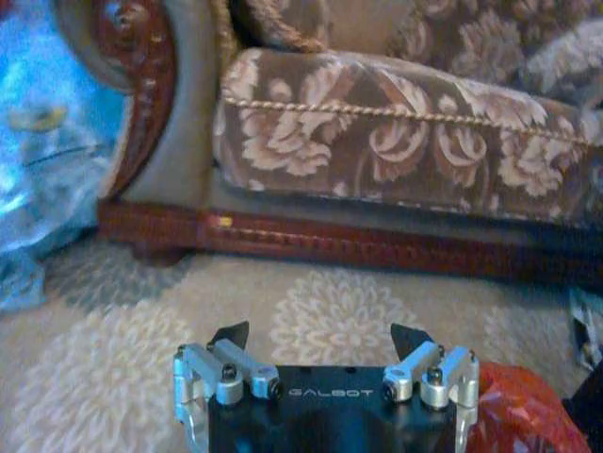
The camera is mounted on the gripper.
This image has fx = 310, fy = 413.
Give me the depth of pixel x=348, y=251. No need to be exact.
88 cm
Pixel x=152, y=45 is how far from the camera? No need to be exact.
62 cm
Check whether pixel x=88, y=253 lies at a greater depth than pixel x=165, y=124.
yes
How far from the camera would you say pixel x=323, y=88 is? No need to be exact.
65 cm
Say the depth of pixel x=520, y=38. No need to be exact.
124 cm
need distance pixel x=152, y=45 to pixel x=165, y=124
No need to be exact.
12 cm
